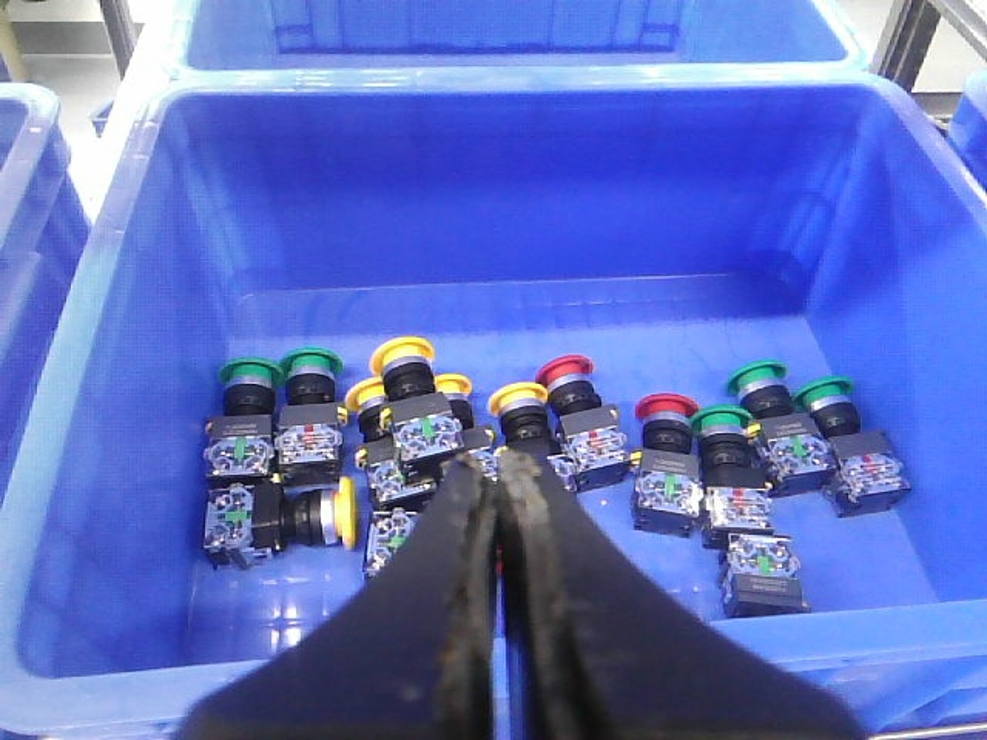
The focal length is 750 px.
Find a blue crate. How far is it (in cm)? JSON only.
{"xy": [221, 34], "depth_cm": 52.1}
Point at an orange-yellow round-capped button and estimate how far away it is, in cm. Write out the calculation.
Position in the image: (395, 347)
Opposite edges: (371, 361), (430, 344)
Size in pixels = √((430 - 371)² + (361 - 344)²) = 61 px
Physical size ≈ 3.5 cm
Depth = focal length × physical size / size in pixels = 750 × 3.5 / 61 = 43.0 cm
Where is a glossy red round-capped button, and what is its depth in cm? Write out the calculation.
Position in the image: (663, 401)
Opposite edges: (635, 408), (695, 404)
Size in pixels = √((695 - 635)² + (408 - 404)²) = 60 px
Physical size ≈ 3.5 cm
Depth = focal length × physical size / size in pixels = 750 × 3.5 / 60 = 43.8 cm
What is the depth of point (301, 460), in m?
0.414
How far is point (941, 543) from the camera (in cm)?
40.5
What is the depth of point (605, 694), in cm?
6.0
